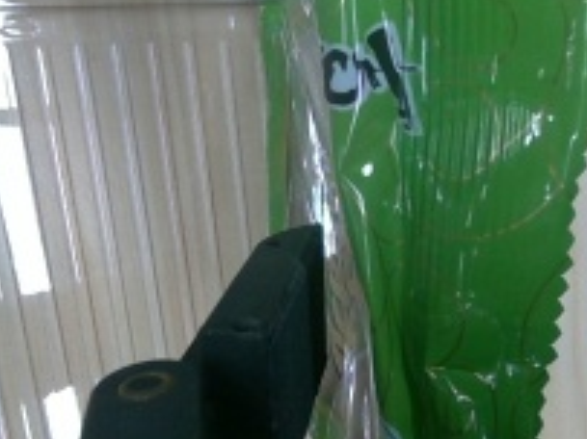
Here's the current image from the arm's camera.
| camera-to-surface at <377, 405> distance | 6.8cm |
| the surface at <487, 10> camera distance | 6.5cm |
| sensor-to-green snack bag @ <455, 148> distance | 6.9cm |
